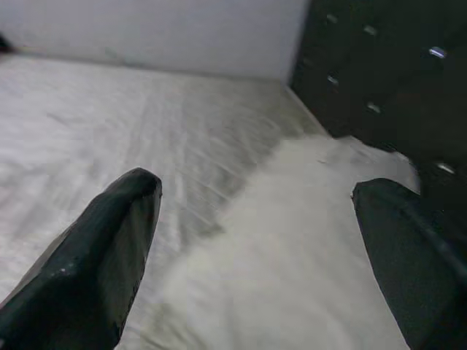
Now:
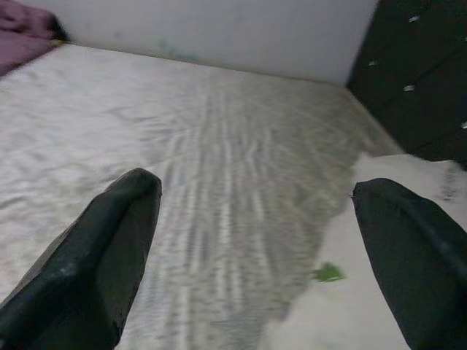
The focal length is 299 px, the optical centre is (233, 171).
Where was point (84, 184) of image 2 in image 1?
[10, 179]
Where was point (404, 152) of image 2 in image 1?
[331, 136]
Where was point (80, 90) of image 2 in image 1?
[20, 97]
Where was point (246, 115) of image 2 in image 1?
[185, 113]
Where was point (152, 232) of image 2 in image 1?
on the gripper
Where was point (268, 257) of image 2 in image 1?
[185, 231]
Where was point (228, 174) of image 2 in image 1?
[158, 164]
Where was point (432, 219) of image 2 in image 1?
on the gripper
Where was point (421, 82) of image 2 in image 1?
[339, 74]
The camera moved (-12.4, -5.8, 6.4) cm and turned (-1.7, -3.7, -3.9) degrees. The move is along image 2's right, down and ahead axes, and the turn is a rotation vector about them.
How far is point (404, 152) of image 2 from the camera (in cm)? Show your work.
Match in image 1: (331, 136)
Lens distortion: small
Corrected for the turn = (331, 136) rotated by (1.7, 3.7, 3.9) degrees = (356, 134)
Shift in x = 356 - 404 = -48 px
Pixels from centre = 356 - 233 = 123 px
Depth = (focal length * move right - pixels from centre * move ahead) / shift = (299 * (-12.4) - 123 * 6.4) / (-48) = (-3707.6 - 787.2) / (-48) = -4494.8 / (-48) = 93.6 cm
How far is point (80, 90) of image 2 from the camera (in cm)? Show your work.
Match in image 1: (20, 97)
Lens distortion: small
Corrected for the turn = (20, 97) rotated by (1.7, 3.7, 3.9) degrees = (52, 78)
Shift in x = 52 - 80 = -28 px
Pixels from centre = 52 - 233 = -181 px
Depth = (focal length * move right - pixels from centre * move ahead) / shift = (299 * (-12.4) - (-181) * 6.4) / (-28) = (-3707.6 - (-1158.4)) / (-28) = -2549.2 / (-28) = 91.0 cm
